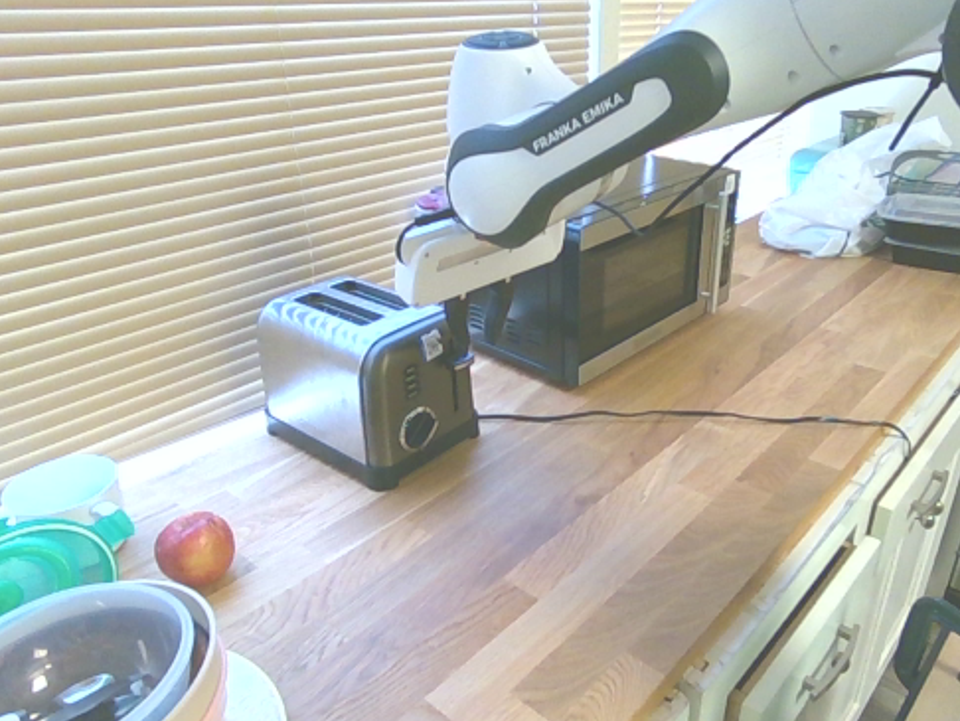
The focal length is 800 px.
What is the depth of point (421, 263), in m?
0.77
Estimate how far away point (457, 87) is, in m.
0.70
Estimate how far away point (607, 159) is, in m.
0.57
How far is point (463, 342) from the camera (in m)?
0.89
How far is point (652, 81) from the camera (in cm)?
52.7
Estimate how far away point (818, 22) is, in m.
0.48
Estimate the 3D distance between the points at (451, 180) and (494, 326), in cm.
29.9
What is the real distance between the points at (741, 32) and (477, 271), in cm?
39.2
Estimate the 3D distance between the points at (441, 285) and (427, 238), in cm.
5.7
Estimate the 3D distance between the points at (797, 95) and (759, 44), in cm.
4.6
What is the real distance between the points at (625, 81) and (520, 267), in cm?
35.2
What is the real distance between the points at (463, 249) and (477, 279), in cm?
4.4
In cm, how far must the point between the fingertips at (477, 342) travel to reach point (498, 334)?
2.7
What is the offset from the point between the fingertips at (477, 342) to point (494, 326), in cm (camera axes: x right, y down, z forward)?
2.1, -1.8, -0.2
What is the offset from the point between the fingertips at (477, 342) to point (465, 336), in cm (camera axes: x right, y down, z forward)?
-1.0, -0.5, -3.7
